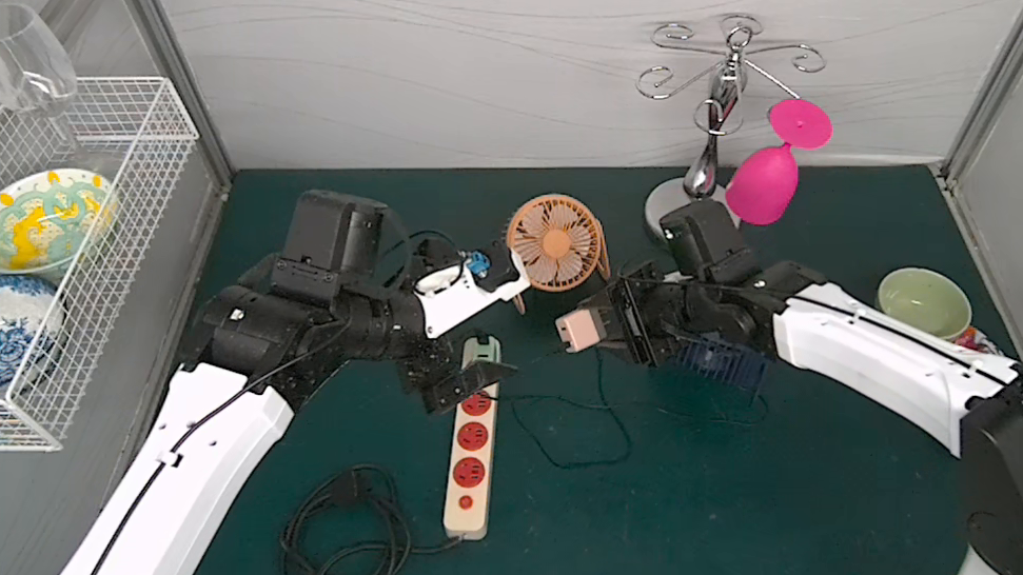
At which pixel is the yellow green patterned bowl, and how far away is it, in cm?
(45, 223), 72.5 cm
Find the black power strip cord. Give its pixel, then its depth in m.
(372, 542), 0.840 m
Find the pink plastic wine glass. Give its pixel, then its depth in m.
(763, 185), 0.999 m
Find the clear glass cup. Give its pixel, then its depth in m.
(6, 40), 0.647 m
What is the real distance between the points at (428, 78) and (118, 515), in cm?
79.5
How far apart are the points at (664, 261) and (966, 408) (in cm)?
65.5
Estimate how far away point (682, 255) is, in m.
0.728
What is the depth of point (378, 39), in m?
1.081
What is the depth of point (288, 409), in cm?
49.6
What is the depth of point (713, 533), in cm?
87.9
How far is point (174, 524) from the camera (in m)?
0.425
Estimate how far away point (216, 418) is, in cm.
45.6
